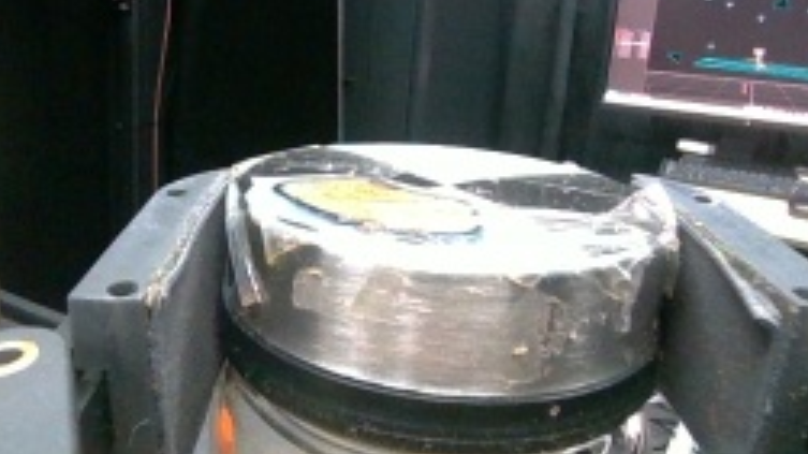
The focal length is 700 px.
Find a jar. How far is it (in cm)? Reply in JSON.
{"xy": [442, 294], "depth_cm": 7.1}
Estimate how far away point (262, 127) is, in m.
1.309
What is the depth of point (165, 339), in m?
0.072
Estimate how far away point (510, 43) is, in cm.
219.3
